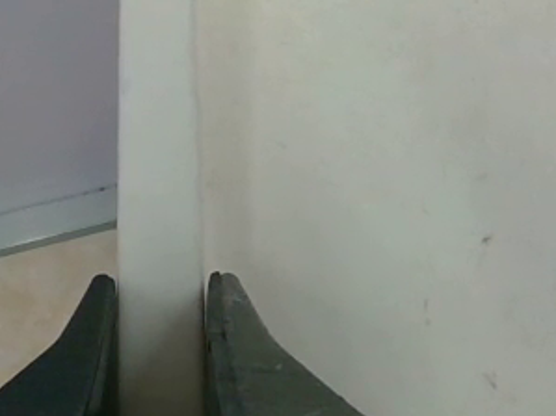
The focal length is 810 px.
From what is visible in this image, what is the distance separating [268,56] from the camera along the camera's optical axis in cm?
18.7

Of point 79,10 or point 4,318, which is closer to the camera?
point 79,10

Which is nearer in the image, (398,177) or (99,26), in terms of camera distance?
(398,177)

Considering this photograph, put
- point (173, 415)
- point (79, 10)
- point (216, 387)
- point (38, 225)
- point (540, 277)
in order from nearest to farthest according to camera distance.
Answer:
point (216, 387), point (173, 415), point (540, 277), point (79, 10), point (38, 225)

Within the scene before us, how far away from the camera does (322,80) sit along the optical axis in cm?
18.6

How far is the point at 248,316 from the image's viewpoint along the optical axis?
4.77 inches

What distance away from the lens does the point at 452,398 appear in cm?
16.3

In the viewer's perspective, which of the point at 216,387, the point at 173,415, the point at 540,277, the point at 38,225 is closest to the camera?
the point at 216,387

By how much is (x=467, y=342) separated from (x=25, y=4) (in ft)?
0.77

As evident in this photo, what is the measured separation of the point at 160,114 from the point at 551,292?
0.09 metres

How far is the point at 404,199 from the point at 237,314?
6.8 cm

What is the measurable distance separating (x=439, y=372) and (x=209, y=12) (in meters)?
0.10

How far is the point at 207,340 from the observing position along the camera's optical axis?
0.12 m

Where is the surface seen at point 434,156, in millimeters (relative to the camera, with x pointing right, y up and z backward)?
(33, 11, -182)

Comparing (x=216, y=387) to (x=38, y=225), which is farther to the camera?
(x=38, y=225)

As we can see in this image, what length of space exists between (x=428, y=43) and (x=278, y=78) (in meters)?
0.04

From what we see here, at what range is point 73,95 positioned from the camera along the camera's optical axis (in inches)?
14.82

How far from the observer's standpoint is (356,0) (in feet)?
0.64

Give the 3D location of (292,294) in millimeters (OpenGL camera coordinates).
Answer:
(2, -18, -167)

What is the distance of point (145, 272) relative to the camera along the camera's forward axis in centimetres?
13.2

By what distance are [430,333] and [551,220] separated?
0.122 feet

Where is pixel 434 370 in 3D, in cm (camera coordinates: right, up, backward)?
(3.0, -3.2, -16.5)

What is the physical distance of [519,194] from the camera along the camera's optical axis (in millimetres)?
180
